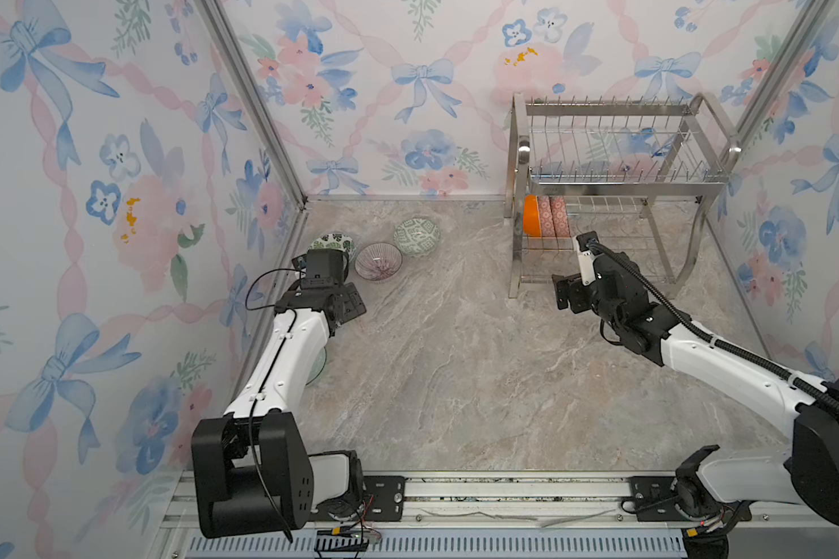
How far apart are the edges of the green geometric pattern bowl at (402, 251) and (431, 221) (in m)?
0.108
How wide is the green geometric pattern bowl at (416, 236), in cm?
11.3
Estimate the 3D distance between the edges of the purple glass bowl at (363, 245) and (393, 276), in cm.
10.5
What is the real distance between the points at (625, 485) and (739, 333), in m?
0.449
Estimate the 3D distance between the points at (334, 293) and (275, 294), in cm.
51.0
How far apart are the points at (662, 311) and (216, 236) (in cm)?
85.8
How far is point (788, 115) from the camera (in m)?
0.949
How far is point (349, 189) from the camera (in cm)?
124.3
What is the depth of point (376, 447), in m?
0.813
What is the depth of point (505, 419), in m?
0.849
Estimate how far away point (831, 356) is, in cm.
82.7
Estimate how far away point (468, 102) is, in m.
1.037
